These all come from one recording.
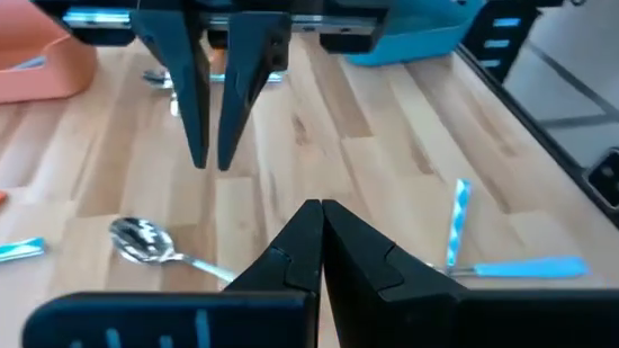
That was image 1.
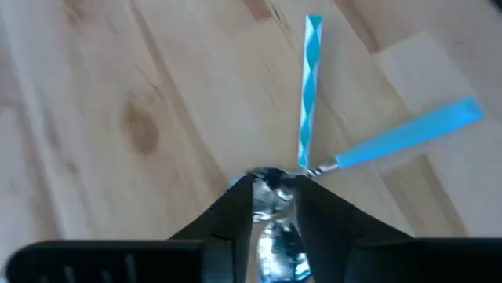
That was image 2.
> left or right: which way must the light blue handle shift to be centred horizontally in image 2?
left
